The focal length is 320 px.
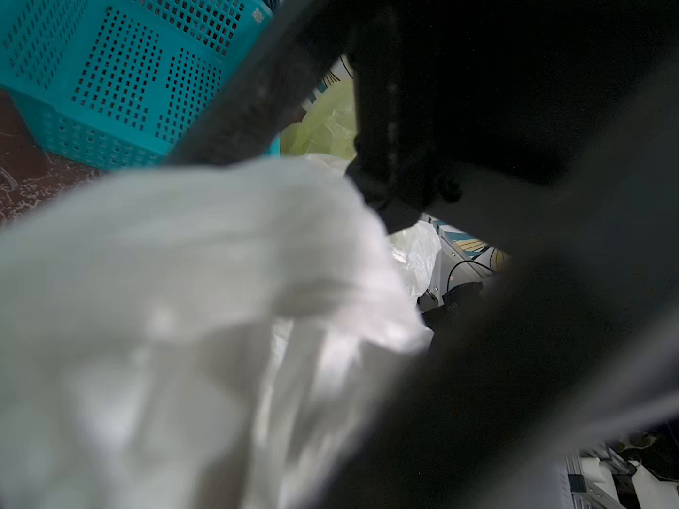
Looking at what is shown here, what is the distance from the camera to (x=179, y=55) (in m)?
0.47

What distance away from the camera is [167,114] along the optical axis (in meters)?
0.41

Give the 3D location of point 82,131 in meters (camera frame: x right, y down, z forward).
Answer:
(-0.232, -0.104, 0.259)

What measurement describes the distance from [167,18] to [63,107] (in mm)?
333

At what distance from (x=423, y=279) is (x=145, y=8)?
0.53 meters

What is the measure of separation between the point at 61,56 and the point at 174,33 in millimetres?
191

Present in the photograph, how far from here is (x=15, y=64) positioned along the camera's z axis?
0.794ft

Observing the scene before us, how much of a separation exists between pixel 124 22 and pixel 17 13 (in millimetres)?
221

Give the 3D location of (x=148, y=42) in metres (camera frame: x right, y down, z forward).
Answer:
(-0.281, -0.292, 0.435)

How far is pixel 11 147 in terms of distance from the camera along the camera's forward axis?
272 mm

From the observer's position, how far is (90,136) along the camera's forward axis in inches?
10.41

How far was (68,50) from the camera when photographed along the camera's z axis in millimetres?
336

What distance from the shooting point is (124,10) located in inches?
16.75

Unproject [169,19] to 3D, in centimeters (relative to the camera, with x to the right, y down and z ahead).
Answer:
(-26.3, -34.0, 46.3)

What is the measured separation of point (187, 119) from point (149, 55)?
4.20 inches

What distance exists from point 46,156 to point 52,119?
0.07 m

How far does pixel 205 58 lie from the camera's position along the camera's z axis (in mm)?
500

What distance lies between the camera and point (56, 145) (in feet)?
0.92
